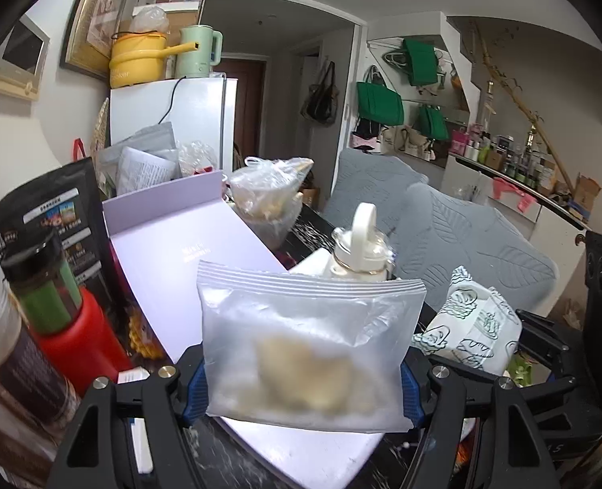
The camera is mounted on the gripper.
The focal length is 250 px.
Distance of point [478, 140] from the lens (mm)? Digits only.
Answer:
1304
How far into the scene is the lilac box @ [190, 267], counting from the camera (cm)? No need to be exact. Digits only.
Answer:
32
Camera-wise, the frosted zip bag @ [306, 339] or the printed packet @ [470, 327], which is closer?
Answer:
frosted zip bag
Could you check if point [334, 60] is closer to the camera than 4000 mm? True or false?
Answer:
True.
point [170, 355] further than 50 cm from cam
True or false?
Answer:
False.
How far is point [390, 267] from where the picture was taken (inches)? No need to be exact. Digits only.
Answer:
13
